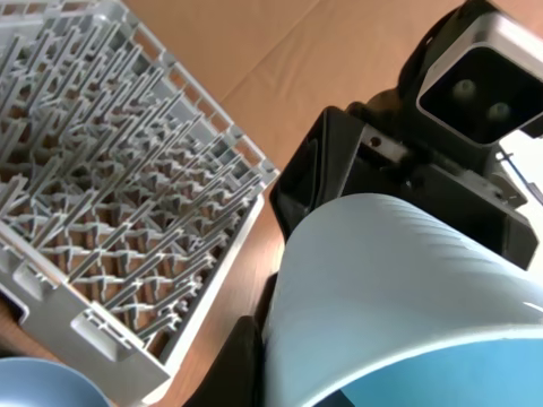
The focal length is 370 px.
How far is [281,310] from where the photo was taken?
7.5 centimetres

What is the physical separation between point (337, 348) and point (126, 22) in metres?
0.775

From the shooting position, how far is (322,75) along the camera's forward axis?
865mm

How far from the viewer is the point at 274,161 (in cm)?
100.7

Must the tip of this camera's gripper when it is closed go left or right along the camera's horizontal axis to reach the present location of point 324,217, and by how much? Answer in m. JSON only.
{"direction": "right", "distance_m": 0.018}

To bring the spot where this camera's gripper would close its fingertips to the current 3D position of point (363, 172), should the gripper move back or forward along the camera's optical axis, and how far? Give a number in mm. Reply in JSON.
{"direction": "forward", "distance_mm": 106}

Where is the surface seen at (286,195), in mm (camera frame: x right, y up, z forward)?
(8, 4, 194)

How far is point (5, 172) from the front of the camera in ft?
1.429

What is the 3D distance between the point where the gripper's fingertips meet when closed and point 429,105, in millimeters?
132

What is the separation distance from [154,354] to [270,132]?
647mm

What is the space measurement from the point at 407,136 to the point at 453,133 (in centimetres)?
2.4

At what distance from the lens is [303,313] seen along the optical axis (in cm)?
6.8

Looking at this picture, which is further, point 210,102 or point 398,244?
point 210,102

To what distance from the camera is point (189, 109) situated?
72.9 centimetres

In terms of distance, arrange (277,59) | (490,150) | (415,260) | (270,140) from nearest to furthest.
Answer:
(415,260)
(490,150)
(277,59)
(270,140)

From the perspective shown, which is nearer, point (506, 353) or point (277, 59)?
point (506, 353)

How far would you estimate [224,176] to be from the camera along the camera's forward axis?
2.448ft

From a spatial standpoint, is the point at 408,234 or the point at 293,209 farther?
the point at 293,209

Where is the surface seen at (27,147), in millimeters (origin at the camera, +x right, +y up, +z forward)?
(-316, 73, 469)

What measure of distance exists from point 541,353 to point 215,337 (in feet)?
1.755

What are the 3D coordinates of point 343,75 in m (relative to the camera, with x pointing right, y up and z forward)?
(0.166, 0.298, 0.854)

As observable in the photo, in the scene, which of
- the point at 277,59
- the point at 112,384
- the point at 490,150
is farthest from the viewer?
the point at 277,59

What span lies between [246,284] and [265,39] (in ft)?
1.848

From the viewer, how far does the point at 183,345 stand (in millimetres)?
479

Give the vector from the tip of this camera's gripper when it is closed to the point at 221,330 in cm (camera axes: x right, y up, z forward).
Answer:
(-7.7, -16.5, 47.7)

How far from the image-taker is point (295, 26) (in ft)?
2.713

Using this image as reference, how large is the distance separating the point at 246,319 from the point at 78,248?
42.4 centimetres
